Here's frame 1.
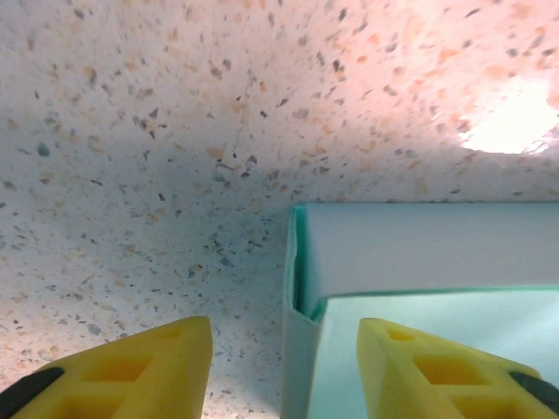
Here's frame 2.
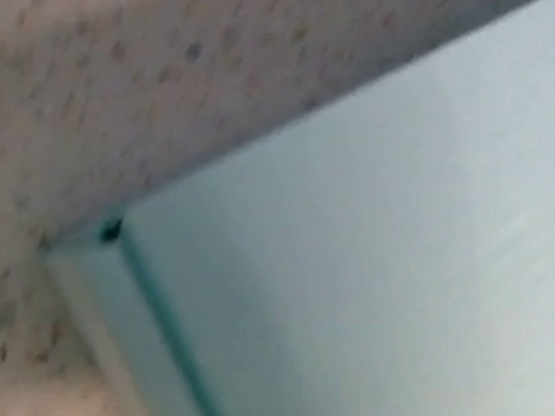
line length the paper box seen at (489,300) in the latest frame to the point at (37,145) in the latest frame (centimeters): 8.4
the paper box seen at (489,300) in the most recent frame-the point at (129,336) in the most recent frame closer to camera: point at (129,336) in the most recent frame
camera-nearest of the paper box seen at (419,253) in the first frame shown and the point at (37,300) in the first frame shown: paper box seen at (419,253) in the first frame shown
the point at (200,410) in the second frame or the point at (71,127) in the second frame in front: point at (200,410) in the second frame
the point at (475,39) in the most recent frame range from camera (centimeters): 13.6
